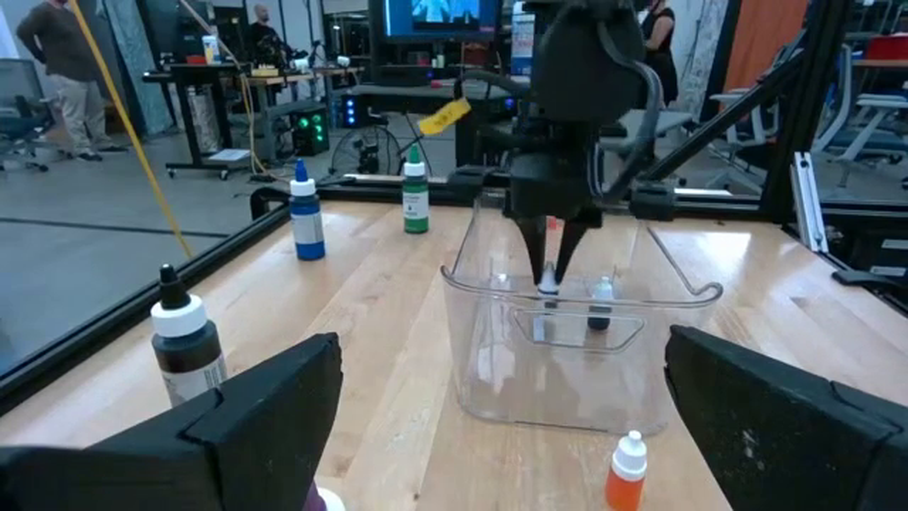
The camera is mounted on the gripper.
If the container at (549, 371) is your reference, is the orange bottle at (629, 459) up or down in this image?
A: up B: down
B

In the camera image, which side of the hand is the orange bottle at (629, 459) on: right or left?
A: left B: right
B

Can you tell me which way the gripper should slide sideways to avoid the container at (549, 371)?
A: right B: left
B

